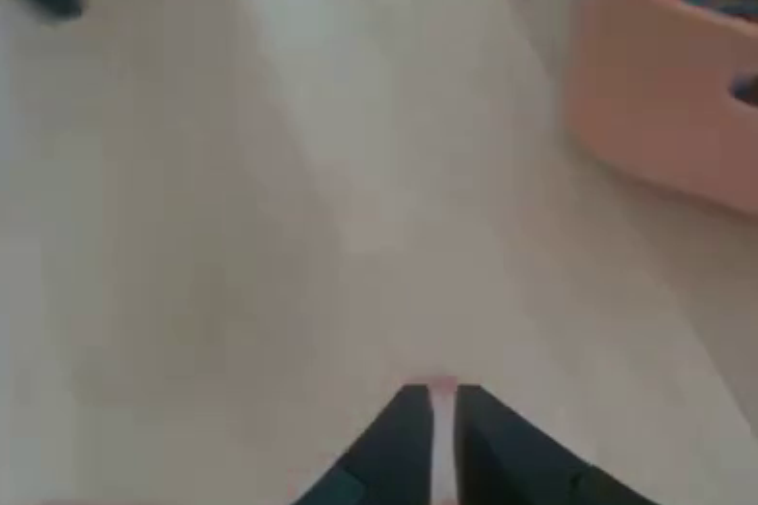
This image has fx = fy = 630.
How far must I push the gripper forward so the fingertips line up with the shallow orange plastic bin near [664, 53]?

About 3 in

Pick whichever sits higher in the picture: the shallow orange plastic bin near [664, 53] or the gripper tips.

The shallow orange plastic bin near [664, 53]

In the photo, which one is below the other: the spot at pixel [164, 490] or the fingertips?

The spot at pixel [164, 490]

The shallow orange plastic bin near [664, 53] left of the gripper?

No

